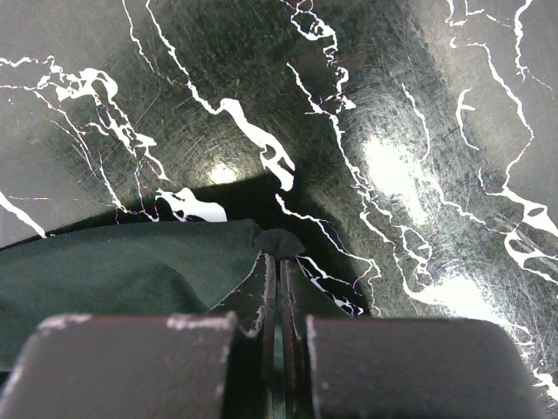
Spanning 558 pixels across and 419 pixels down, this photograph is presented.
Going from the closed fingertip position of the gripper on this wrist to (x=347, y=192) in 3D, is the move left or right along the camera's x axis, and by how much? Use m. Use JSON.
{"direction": "right", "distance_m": 0.034}

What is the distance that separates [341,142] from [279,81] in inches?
1.52

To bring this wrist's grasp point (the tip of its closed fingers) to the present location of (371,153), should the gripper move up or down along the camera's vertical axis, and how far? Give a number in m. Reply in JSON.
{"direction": "up", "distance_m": 0.047}

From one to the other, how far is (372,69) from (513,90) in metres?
0.058

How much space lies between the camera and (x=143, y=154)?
17.0cm

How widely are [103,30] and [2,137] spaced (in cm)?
8.4

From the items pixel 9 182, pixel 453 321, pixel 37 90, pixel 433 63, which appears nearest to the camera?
pixel 453 321

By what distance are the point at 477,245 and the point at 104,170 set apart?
19.6 cm

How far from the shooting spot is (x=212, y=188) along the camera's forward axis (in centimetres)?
17.5

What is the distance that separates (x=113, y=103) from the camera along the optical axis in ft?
0.523

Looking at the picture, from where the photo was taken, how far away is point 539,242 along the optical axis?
0.553 feet

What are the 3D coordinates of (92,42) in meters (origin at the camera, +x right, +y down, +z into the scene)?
(-0.083, -0.075, 0.148)

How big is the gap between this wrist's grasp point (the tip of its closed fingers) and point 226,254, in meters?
0.041

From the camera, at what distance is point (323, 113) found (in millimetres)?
151

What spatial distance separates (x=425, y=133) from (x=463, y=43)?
0.121 feet

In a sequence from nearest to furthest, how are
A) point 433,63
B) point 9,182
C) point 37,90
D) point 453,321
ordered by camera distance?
point 453,321
point 433,63
point 37,90
point 9,182

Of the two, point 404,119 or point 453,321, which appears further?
point 404,119

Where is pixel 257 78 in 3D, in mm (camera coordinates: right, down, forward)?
(-11, -58, 147)

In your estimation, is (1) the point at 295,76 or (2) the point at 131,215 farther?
(2) the point at 131,215

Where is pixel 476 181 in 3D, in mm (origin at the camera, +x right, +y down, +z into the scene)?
(90, -15, 158)

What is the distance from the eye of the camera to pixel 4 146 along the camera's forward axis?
0.176 meters

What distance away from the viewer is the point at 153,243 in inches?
7.12

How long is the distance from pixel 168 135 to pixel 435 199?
0.434ft

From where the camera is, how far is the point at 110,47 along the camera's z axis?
0.485 feet

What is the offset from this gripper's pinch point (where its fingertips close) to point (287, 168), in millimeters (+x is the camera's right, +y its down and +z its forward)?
(4, -41, 16)

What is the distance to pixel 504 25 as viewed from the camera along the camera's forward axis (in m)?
0.129

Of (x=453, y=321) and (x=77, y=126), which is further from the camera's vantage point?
(x=77, y=126)
